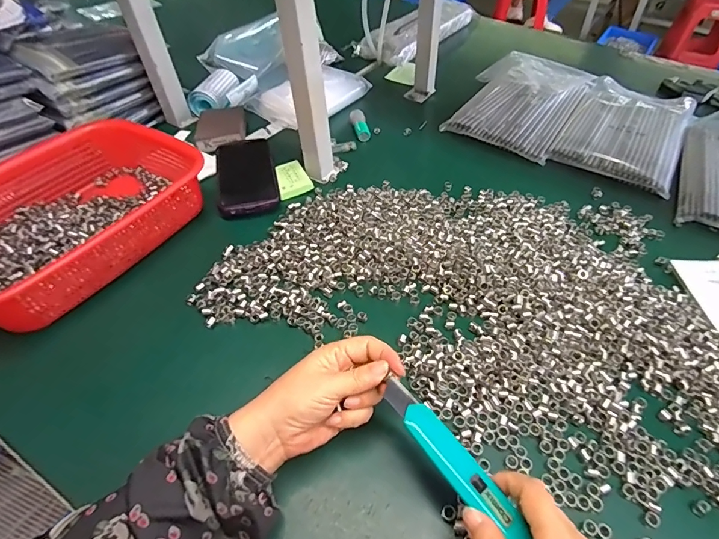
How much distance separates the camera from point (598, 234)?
52.1cm

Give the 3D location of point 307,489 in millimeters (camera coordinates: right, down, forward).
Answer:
(-40, 178, 342)

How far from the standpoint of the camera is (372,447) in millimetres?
370

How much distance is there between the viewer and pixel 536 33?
1028 millimetres

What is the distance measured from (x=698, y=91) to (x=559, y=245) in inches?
24.25

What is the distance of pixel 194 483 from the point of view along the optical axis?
28.7 centimetres

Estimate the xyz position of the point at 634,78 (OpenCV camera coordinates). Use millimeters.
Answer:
(636, -442, 896)

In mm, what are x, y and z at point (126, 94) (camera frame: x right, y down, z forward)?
(-363, -276, 701)

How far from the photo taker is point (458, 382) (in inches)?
15.10

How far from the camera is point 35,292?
1.419ft

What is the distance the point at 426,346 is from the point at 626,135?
0.548 m

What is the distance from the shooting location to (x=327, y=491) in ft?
1.118

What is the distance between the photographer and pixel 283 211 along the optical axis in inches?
22.79

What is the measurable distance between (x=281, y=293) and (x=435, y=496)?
258 millimetres

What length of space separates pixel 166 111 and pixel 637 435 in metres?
0.829

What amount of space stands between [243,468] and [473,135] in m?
0.602

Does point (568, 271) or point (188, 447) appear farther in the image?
point (568, 271)

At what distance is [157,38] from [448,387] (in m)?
0.670

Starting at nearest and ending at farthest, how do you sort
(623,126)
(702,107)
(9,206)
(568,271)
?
(568,271) → (9,206) → (623,126) → (702,107)

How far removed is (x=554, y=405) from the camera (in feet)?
1.195

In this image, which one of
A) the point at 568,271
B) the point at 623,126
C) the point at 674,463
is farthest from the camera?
the point at 623,126

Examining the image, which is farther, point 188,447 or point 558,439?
point 558,439

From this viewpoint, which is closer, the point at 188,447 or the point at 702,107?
the point at 188,447
